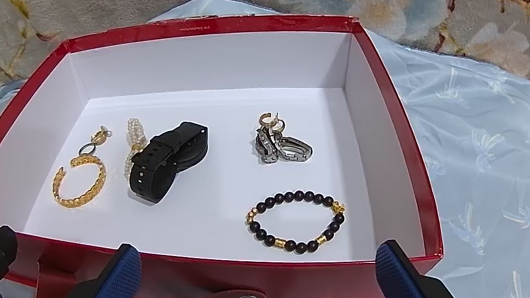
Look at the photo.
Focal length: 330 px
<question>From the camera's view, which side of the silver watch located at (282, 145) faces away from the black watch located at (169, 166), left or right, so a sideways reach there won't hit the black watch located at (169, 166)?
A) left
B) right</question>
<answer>B)</answer>
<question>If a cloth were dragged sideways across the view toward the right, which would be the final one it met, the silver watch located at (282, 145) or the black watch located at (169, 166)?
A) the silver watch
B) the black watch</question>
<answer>A)</answer>
